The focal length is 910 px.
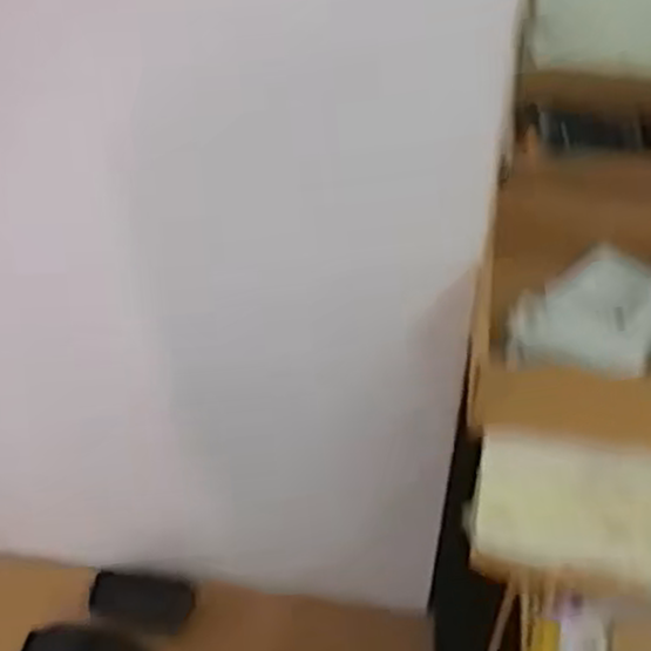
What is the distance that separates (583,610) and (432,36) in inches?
13.64

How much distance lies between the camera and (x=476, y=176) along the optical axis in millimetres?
591

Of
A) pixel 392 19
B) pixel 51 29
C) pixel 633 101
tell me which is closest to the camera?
pixel 392 19

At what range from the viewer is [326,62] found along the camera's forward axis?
533 mm

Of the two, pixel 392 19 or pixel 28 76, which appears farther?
pixel 28 76

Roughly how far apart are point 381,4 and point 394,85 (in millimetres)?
62

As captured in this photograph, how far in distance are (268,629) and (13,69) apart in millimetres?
595

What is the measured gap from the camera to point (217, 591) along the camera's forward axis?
0.958 meters

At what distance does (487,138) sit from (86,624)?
25.39 inches

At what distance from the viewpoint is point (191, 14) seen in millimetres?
510

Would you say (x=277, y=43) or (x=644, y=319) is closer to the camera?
(x=277, y=43)

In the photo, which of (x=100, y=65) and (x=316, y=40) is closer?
(x=316, y=40)

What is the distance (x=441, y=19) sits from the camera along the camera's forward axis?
0.498m

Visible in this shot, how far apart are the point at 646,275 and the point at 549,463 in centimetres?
18.0

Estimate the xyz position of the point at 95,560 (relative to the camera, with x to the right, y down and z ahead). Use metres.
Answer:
(-0.250, 0.255, 0.982)

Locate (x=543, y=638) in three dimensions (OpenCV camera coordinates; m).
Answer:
(0.123, 0.176, 0.510)

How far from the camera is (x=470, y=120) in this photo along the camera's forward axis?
0.558 m

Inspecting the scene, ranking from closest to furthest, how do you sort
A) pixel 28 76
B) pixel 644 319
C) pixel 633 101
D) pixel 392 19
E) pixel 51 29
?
pixel 392 19
pixel 51 29
pixel 28 76
pixel 644 319
pixel 633 101

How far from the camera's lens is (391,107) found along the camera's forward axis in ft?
1.825

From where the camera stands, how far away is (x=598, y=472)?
0.594 metres

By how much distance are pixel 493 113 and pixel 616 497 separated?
25.5 centimetres

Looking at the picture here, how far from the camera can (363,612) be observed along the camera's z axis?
0.932m

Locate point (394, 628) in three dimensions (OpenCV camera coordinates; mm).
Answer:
(70, 304, 910)
